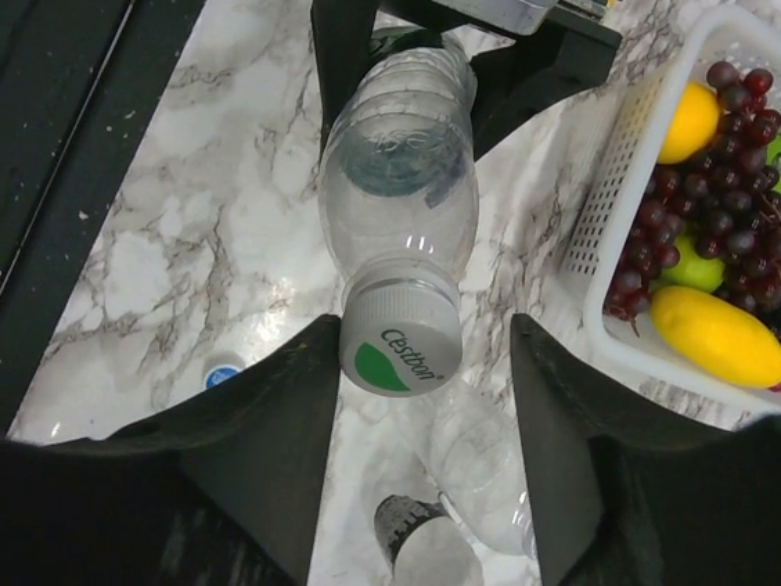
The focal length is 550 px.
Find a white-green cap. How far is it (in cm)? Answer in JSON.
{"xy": [402, 329], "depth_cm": 13.1}
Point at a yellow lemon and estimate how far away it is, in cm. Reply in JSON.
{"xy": [712, 333], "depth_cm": 41.0}
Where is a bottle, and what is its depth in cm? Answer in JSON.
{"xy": [398, 180], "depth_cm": 16.3}
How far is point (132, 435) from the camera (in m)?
0.074
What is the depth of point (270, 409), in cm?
8.7
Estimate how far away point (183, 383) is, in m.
0.376
